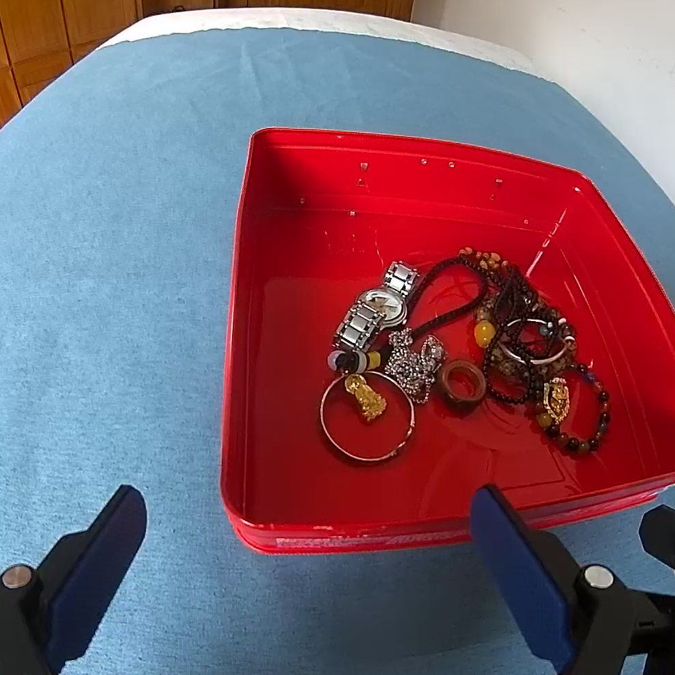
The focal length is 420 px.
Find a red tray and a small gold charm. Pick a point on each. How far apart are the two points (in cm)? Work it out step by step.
Red tray: at (330, 208), depth ≈ 29.2 cm
Small gold charm: at (372, 402), depth ≈ 21.7 cm
Offset in the image plane ≈ 13.9 cm
Depth offset = 29.2 - 21.7 = 7.5 cm
Total distance = sqrt(offset in the image plane^2 + depth offset^2) = sqrt(13.9^2 + 7.5^2) = 15.8 cm
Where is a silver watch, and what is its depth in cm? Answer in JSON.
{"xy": [376, 310], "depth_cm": 23.5}
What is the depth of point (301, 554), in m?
0.187
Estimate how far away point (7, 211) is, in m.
0.301
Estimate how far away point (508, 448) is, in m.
0.219
